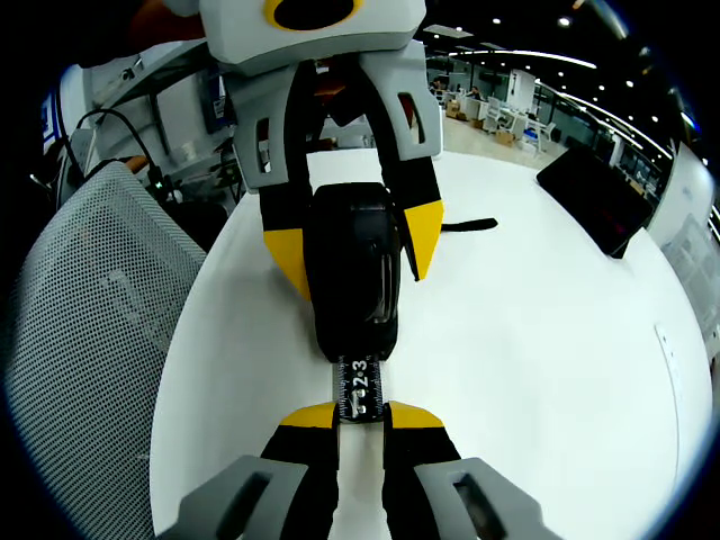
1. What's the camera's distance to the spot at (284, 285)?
7.6 inches
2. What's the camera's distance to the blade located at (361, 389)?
4.7 inches
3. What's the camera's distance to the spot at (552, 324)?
6.0 inches
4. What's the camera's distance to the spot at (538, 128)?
94.4 inches
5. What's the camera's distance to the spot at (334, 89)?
4.5 inches
